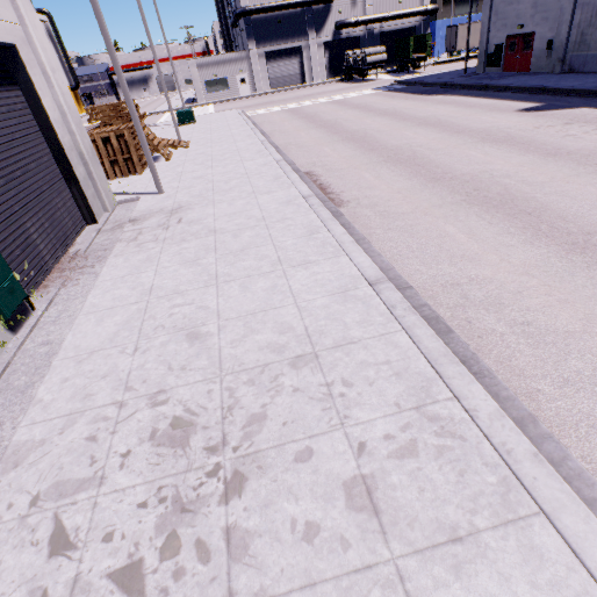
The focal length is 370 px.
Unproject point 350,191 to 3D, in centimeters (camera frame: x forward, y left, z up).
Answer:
(1105, -154, 319)

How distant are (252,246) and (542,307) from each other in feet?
17.7

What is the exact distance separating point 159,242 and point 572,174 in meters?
10.6

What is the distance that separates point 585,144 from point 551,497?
41.6 ft

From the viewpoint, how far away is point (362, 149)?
50.1ft

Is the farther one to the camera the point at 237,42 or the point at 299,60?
the point at 237,42

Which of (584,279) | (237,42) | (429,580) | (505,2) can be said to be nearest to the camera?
(429,580)

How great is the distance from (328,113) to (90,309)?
77.9ft

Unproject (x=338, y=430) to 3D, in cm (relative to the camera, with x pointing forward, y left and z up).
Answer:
(383, -42, -136)

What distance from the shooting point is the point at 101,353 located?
5.57 metres

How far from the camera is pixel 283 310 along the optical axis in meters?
5.81

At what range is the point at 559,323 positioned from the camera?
505 centimetres

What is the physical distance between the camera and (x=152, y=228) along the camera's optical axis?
10.0 metres

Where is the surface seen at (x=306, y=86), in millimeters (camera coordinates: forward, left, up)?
(49572, -1025, 28187)

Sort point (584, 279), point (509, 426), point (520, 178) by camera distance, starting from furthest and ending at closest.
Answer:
point (520, 178)
point (584, 279)
point (509, 426)

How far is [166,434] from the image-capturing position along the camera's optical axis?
411 cm

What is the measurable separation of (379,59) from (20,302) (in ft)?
150

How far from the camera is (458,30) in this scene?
1810 inches

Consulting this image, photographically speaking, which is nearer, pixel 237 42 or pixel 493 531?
pixel 493 531

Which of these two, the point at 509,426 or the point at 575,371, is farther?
the point at 575,371

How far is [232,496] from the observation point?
11.2ft

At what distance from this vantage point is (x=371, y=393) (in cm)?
418

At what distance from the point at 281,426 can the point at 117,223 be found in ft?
32.0
